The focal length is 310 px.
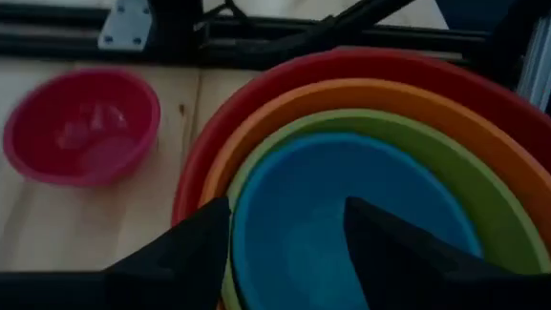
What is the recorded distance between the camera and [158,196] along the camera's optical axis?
0.860 ft

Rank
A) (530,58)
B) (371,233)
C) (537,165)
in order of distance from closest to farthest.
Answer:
(371,233) < (537,165) < (530,58)

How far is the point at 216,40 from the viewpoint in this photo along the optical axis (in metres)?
0.34

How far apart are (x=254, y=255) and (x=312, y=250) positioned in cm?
4.2

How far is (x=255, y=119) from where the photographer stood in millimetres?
187

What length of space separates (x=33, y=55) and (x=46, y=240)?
21.4 centimetres

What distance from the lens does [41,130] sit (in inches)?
9.64

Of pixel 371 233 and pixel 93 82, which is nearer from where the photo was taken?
pixel 371 233

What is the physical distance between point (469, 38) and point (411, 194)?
0.938 ft

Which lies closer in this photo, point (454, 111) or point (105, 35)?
point (454, 111)

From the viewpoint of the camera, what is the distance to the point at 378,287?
84 mm

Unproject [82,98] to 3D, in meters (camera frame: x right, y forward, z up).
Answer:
(-0.171, 0.267, 0.050)

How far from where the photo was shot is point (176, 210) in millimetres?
144

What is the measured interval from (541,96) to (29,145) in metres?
0.46

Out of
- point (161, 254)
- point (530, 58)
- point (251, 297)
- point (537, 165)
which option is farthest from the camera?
point (530, 58)

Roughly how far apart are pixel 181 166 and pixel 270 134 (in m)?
0.12

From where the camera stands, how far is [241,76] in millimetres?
341

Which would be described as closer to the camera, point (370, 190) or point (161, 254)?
point (161, 254)

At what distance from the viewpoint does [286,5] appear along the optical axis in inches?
16.07

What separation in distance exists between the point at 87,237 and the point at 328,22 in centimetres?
28.9

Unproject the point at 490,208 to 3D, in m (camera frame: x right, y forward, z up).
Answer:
(0.126, 0.183, -0.031)

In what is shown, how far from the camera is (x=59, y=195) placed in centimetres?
25.4

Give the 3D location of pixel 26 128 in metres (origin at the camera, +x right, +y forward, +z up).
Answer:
(-0.197, 0.236, 0.021)
